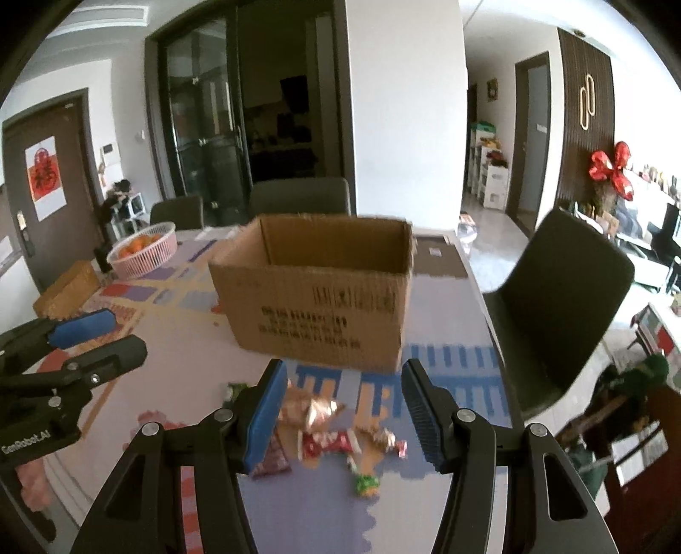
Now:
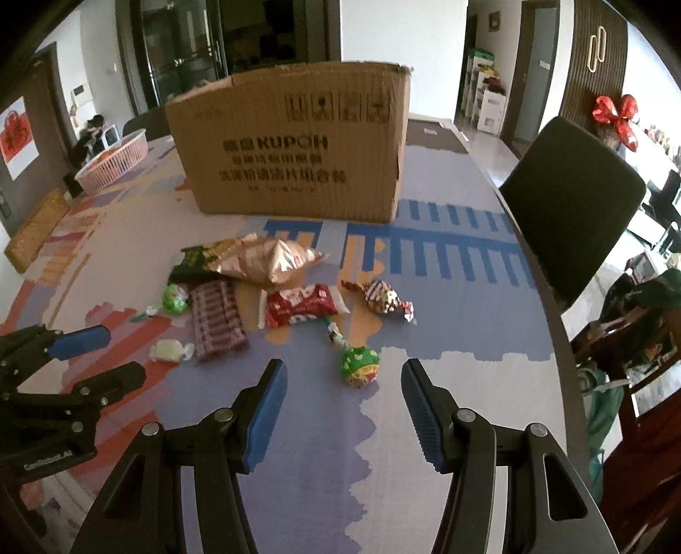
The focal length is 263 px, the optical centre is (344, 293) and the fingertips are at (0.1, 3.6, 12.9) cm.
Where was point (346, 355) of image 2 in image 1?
[358, 480]
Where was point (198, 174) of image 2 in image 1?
[238, 320]
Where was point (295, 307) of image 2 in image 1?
[324, 448]
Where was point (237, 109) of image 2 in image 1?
[273, 286]
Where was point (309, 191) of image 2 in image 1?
[331, 350]
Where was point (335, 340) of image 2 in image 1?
[351, 469]
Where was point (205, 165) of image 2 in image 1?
[244, 316]
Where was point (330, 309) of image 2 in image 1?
[348, 450]
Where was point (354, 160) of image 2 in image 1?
[366, 335]
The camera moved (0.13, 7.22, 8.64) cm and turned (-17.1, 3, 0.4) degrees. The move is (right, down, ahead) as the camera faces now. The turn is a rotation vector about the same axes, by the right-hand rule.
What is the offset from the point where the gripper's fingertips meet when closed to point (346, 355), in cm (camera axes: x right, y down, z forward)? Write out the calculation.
Same point in image 1: (358, 480)
Lens distortion: too large to triangulate
Depth by eye ≈ 16.0 cm
Right of the camera = (x − centre x) × depth ÷ focal length = (346 − 344) × 16.0 ÷ 263 = 0.1 cm
Down from the camera = (y − centre y) × depth ÷ focal length = (355 − 293) × 16.0 ÷ 263 = 3.8 cm
From the fingertips = (right, down, depth) − fingertips = (0.1, 3.8, 16.0) − (0.1, 3.6, 12.9) = (0.0, 0.2, 3.1) cm
Between the fingers? no
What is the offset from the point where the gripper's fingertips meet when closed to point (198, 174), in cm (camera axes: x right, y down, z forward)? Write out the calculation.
Same point in image 1: (238, 320)
Lens distortion: too large to triangulate
Depth by eye ≈ 23.3 cm
Right of the camera ≈ -15.9 cm
Down from the camera ≈ -13.0 cm
From the fingertips = (right, down, depth) − fingertips = (-15.9, -13.0, 23.3) − (0.1, 3.6, 12.9) = (-16.0, -16.6, 10.4) cm
Between the fingers? no
